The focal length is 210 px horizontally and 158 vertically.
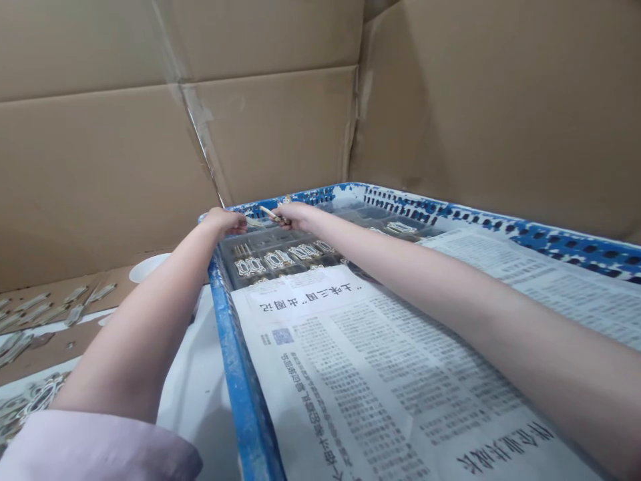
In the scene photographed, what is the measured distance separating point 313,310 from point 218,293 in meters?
0.107

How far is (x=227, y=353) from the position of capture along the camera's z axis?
0.154 metres

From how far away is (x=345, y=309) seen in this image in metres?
0.250

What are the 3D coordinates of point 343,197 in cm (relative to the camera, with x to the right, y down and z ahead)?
(5.2, -15.3, 60.2)

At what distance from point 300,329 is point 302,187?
461mm

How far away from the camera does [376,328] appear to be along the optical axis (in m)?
0.233

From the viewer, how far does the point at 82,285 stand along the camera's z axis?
0.362m

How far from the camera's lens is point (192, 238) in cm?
22.5

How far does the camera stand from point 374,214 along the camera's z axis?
1.817 ft

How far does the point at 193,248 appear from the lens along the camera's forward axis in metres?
0.214

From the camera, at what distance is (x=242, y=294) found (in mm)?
239

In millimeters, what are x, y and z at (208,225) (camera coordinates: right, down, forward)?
(-148, -28, 252)

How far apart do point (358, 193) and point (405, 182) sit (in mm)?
121

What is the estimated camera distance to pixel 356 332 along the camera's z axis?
22.6cm

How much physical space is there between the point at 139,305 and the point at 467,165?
489 mm

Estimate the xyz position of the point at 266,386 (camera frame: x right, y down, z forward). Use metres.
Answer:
(-0.040, 0.144, 0.152)
